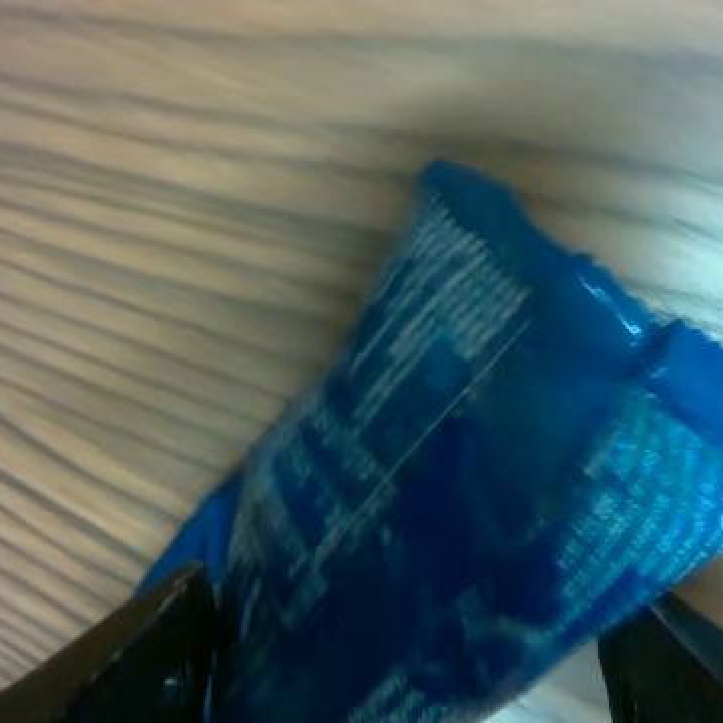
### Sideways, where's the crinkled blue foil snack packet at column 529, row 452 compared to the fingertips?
0.5 inches right

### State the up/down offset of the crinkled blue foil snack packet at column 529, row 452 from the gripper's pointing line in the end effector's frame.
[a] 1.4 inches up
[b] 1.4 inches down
a

